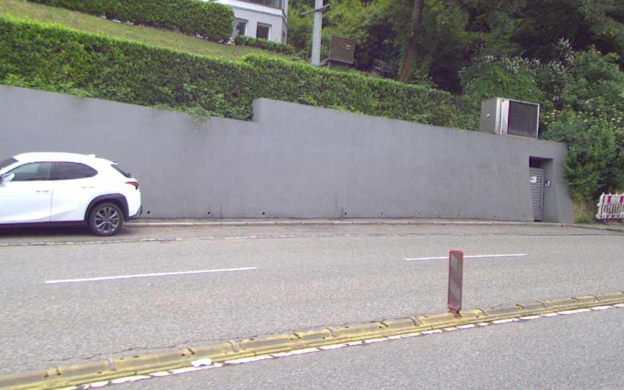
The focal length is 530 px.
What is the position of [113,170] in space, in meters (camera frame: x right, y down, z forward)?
(-4.06, -0.47, 10.31)

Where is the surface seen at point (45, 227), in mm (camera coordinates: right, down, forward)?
(-5476, 641, 10257)

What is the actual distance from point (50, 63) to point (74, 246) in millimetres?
5760

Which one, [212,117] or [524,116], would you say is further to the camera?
[524,116]

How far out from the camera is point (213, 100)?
14590 millimetres

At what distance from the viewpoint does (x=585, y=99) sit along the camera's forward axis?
70.9 feet

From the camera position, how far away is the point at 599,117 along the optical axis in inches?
840

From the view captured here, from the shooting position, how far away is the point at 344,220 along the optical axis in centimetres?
1488

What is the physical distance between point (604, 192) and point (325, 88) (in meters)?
11.2

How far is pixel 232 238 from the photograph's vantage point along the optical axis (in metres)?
10.5

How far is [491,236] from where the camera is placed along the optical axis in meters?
13.6

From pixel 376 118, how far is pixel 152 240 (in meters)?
9.27

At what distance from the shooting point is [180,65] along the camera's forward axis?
14.1 meters

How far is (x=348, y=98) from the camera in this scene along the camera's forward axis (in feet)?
56.1

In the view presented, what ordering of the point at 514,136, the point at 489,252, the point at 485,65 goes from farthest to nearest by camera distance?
1. the point at 485,65
2. the point at 514,136
3. the point at 489,252

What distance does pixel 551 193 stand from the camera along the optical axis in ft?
65.6

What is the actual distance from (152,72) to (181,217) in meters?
3.98

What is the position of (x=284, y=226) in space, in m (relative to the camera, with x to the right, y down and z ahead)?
(-0.70, 0.74, 12.78)

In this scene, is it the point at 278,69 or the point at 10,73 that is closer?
the point at 10,73

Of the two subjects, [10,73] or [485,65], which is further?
[485,65]

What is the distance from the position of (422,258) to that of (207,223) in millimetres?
5237

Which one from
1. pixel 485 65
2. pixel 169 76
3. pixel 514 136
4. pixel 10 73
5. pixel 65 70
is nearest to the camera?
pixel 10 73

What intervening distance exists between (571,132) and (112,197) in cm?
1664
